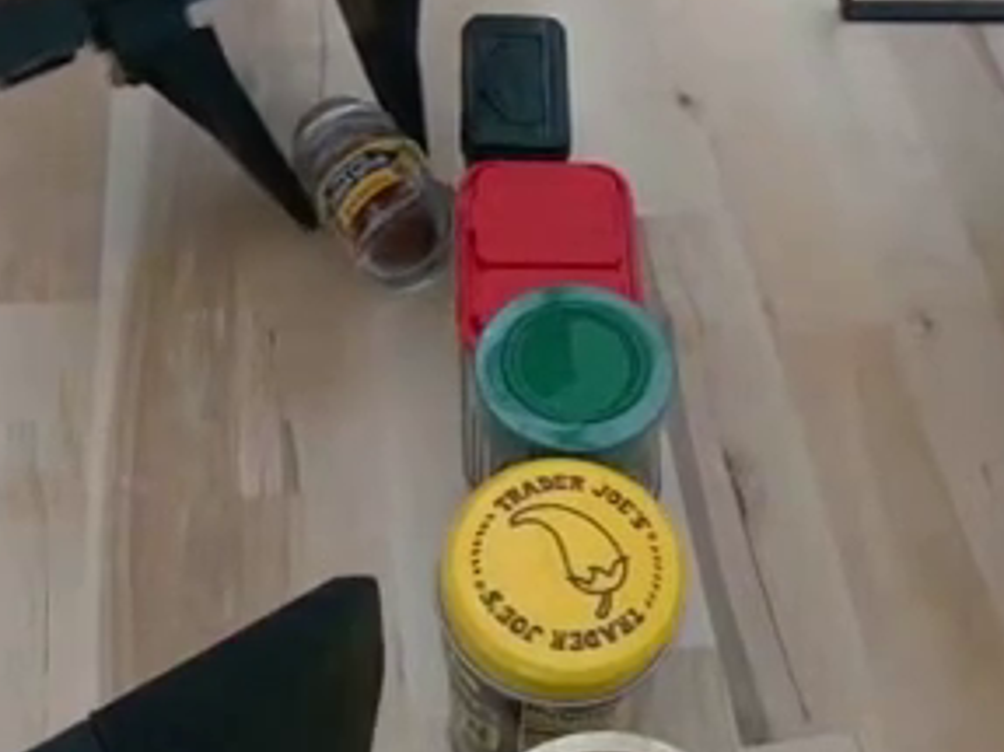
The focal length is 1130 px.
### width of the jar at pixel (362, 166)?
0.040 metres wide.

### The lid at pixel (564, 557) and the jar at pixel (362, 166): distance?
Somewhere around 0.194 metres.

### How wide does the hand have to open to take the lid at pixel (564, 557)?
roughly 0.047 metres

